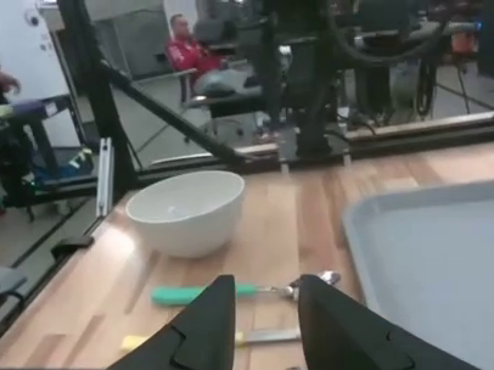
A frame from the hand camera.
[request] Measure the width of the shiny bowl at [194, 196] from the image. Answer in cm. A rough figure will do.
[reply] About 12 cm across.
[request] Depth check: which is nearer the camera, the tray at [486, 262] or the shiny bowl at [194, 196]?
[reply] the tray
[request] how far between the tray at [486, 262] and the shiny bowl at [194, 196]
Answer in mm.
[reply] I'd say 353 mm.
